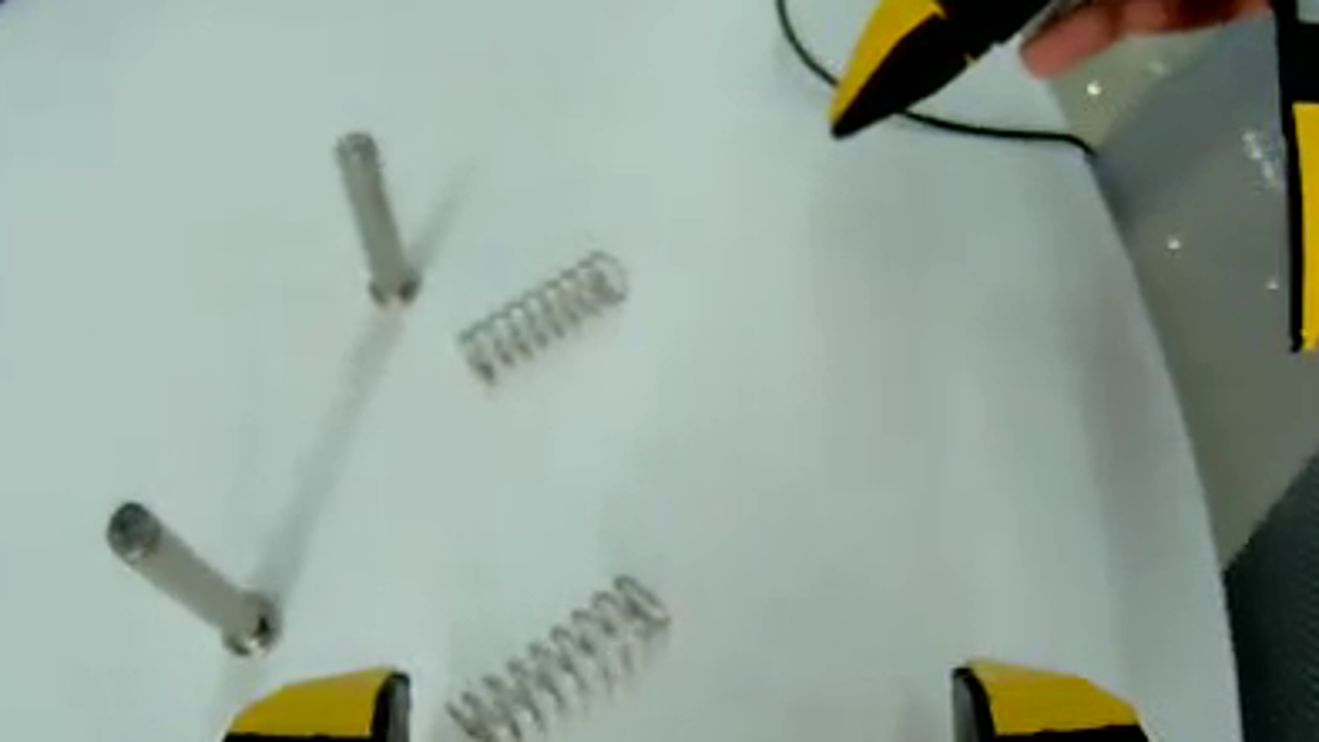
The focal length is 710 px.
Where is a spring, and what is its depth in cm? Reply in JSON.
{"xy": [572, 297], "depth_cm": 21.0}
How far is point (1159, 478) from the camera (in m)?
0.189
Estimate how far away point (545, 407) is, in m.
0.193
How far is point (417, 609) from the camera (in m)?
0.154
